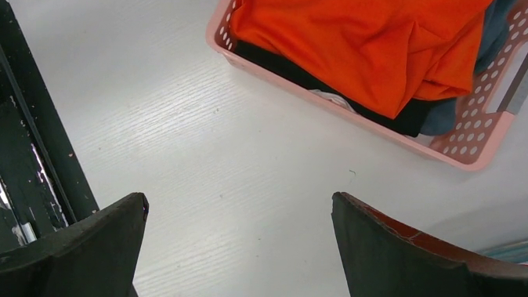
Would the pink basket at <465, 147> be left of centre in a horizontally flipped copy of this image?
yes
The large orange garment at <377, 29> would vanish from the frame earliest under a pan in which direction, right or left?
left
Would the horizontal pixel coordinate of the centre be larger than that of the pink basket at <465, 147>?
no
